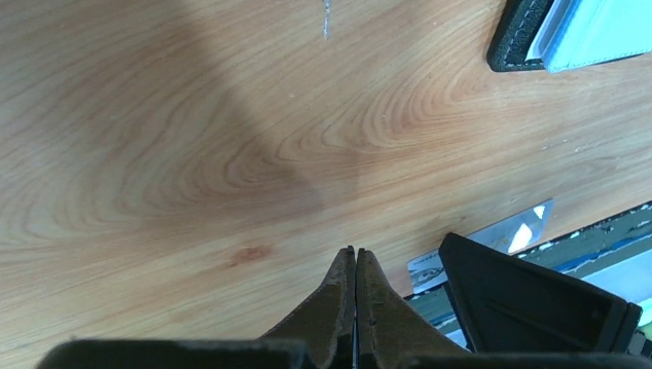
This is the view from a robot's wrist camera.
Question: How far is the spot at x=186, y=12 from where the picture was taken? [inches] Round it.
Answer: 4 in

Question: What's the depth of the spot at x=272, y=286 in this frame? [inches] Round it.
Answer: 8 in

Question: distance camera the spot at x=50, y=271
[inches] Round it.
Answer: 5 in

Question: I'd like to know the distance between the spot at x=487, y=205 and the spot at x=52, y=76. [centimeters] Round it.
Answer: 17 cm

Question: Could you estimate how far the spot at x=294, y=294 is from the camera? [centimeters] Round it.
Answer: 21 cm

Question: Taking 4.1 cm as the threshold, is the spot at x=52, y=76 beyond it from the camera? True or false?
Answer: True

